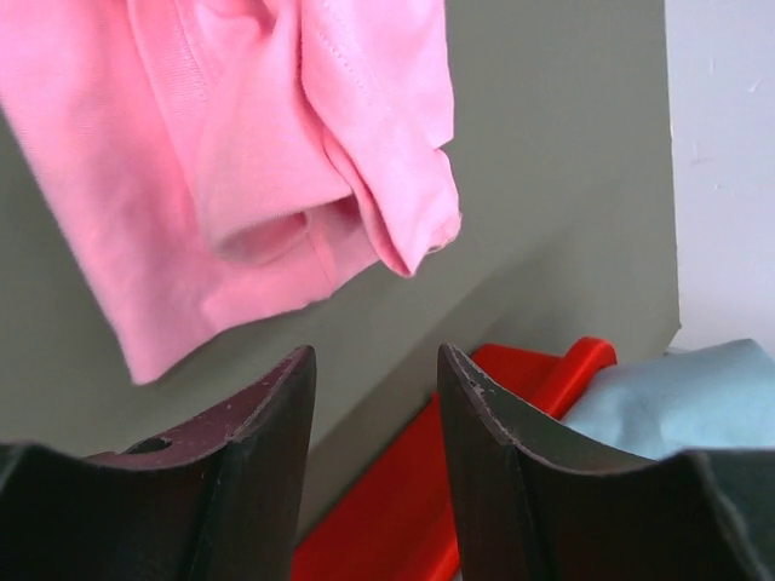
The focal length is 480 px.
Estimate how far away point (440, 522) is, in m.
0.196
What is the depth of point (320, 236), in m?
0.190
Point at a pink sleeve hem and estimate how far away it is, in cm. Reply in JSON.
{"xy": [400, 231], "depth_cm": 16.1}
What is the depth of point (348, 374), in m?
0.233
